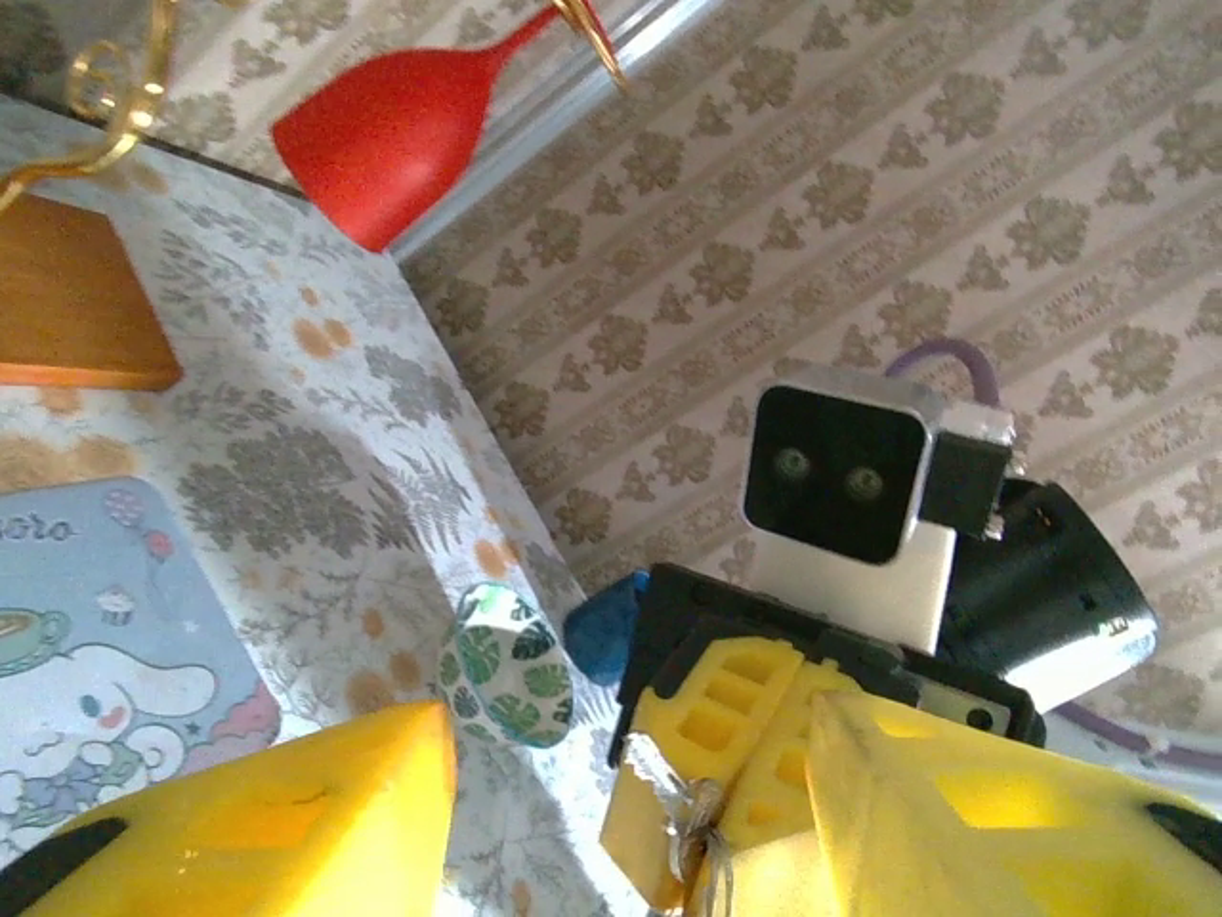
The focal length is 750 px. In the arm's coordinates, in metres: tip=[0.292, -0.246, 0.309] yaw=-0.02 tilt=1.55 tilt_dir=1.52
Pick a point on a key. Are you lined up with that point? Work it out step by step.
Key: at (690, 812)
Spot straight below the gripper: below the image
Error right in the image ≈ 0.037 m
Error up in the image ≈ 0.017 m
Image right, in the arm's axes = (cos(yaw), sin(yaw)) = (cos(-0.02), sin(-0.02)) = (1.000, -0.020)
Image up, in the arm's axes = (-sin(yaw), cos(yaw)) = (0.020, 1.000)
Move = error right × image right + error up × image up = 0.037 × (1.000, -0.020) + 0.017 × (0.020, 1.000) = (0.037, 0.016) m
Goal = tip + move = (0.292, -0.246) + (0.037, 0.016) = (0.329, -0.230) m
Length of the move = √(0.037² + 0.016²) = 0.040 m
Lined up (within 0.02 m)? 0.040 ≥ 0.02, so no
